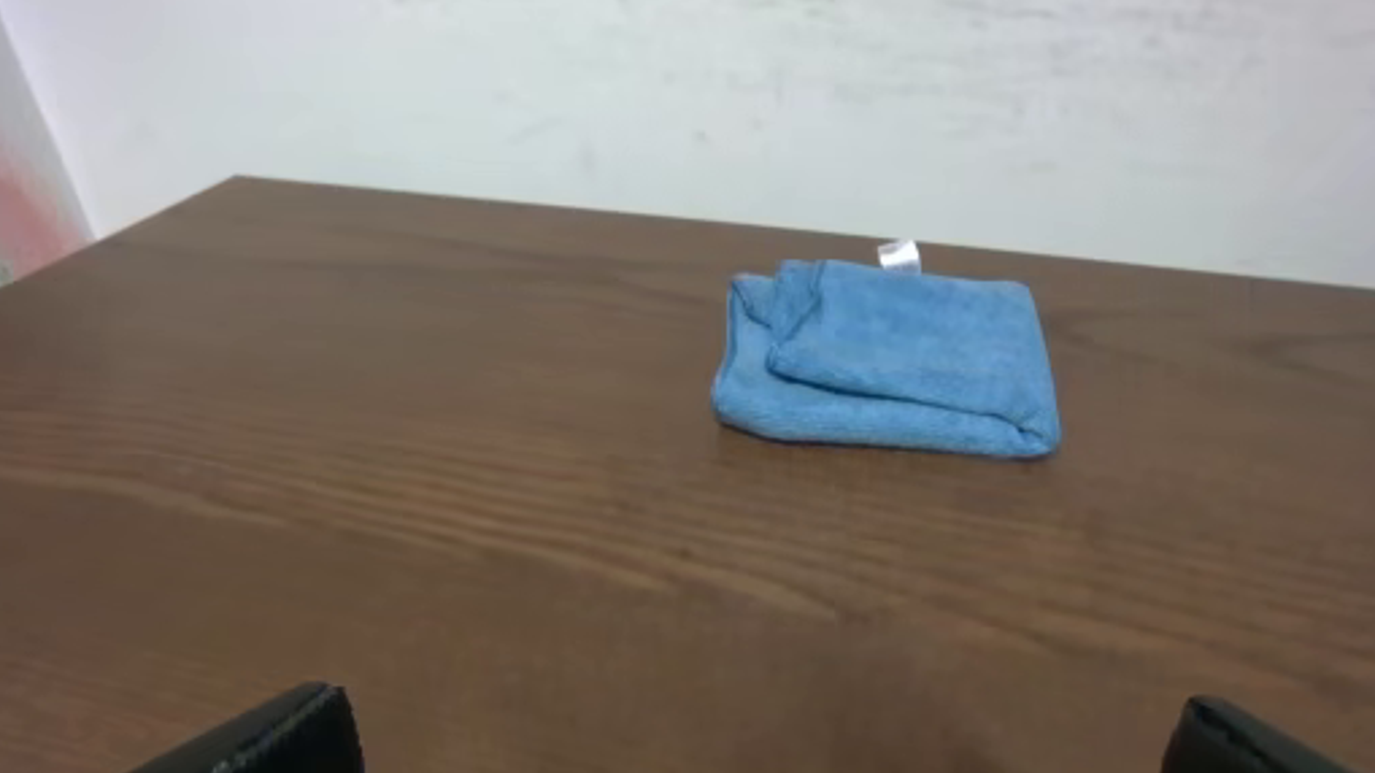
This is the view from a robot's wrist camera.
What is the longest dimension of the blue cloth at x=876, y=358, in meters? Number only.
0.155

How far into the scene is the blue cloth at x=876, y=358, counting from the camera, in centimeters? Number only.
41.7

